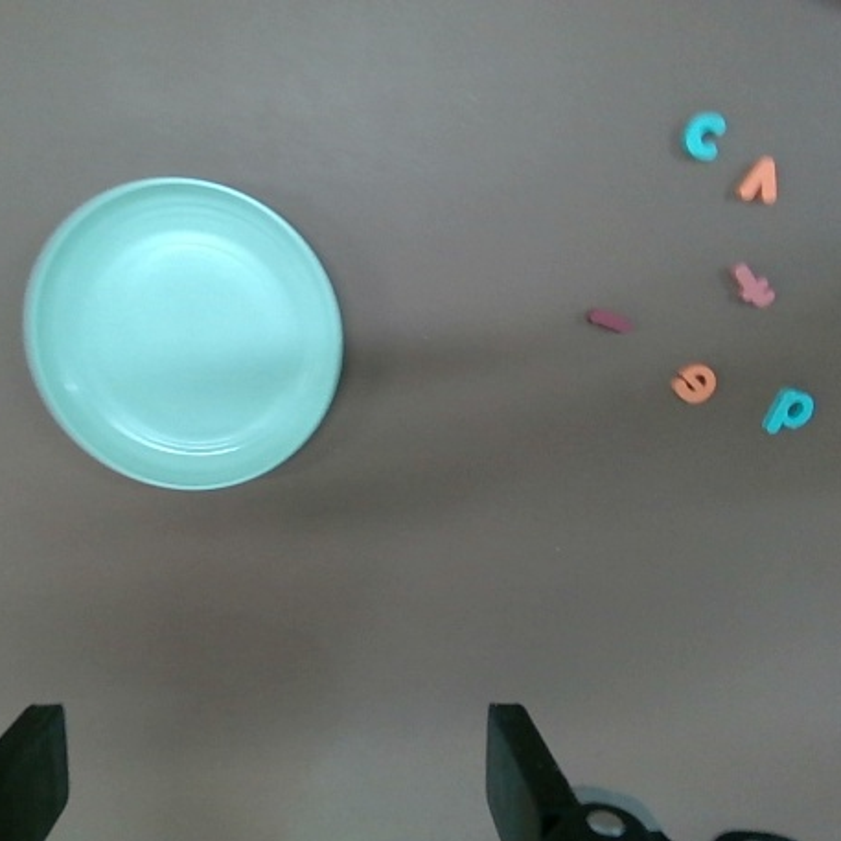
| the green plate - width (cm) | 19.9 |
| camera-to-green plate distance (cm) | 46.6 |
